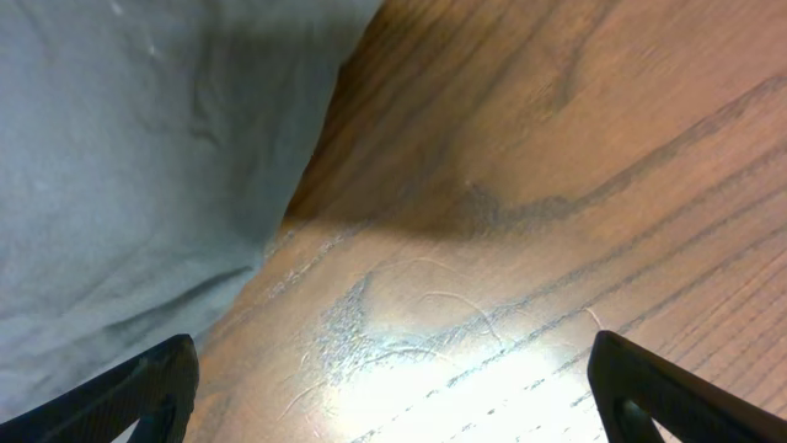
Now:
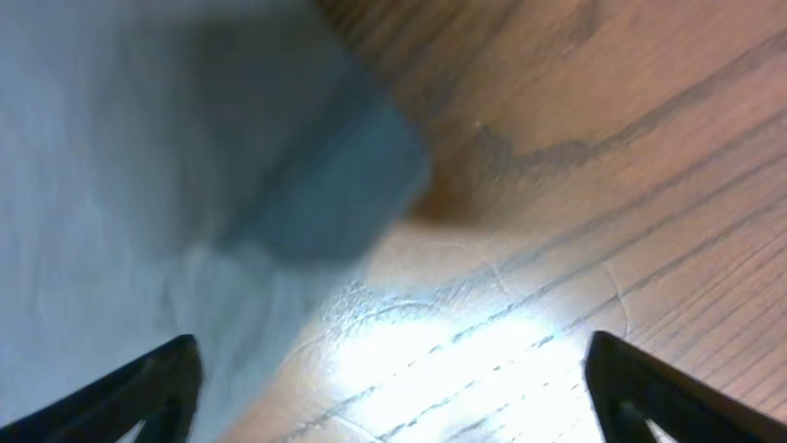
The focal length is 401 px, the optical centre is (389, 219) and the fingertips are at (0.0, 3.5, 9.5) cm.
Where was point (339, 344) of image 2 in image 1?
[340, 389]
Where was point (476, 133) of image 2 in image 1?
[466, 191]
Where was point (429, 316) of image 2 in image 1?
[426, 362]
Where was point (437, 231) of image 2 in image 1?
[431, 281]
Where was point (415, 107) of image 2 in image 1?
[408, 169]
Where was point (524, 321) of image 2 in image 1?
[516, 365]
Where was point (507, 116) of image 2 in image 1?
[493, 175]
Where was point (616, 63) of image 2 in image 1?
[590, 128]
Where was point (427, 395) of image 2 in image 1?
[425, 438]
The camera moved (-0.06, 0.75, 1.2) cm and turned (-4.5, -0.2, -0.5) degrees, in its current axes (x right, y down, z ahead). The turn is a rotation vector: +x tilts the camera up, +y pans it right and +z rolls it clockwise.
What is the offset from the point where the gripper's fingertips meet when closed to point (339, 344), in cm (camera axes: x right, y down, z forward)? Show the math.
In image 1: (340, 389)
Lens distortion: small
With the camera's turn undone = (340, 389) rotated by (4.5, 0.2, 0.5) degrees = (342, 352)
Disparity in y = 352 - 344 = 8 px, too small to triangulate
Estimated depth ≈ 15.6 cm
Right of the camera = (x - centre x) · depth / focal length = (339 - 389) · 15.6 / 401 = -1.9 cm
Down from the camera = (y - centre y) · depth / focal length = (344 - 219) · 15.6 / 401 = 4.9 cm
From the fingertips = (right, down, depth) - fingertips = (-1.9, 4.9, 15.6) - (0.0, 3.5, 9.5) = (-1.9, 1.4, 6.1) cm
Would the fingertips close on that exact spot? no
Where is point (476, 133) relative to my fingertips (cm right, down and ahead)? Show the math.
In image 1: (466, 191)
Lens distortion: small
With the camera's turn undone = (466, 191) rotated by (4.5, 0.2, 0.5) degrees = (469, 160)
Disparity in y = 160 - 133 = 27 px
Pixels from centre = 160 - 219 = -59 px
Depth = (focal length · move down - pixels from centre · move ahead) / disparity = (401 · 0.75 - (-59) · 1.2) / 27 = (300.75 - (-70.8)) / 27 = 371.55 / 27 = 13.8 cm
Right of the camera = (x - centre x) · depth / focal length = (476 - 389) · 13.8 / 401 = 3.0 cm
Down from the camera = (y - centre y) · depth / focal length = (133 - 219) · 13.8 / 401 = -3.0 cm
From the fingertips = (right, down, depth) - fingertips = (3.0, -3.0, 13.8) - (0.0, 3.5, 9.5) = (3.0, -6.5, 4.3) cm
Would the fingertips close on that exact spot? no
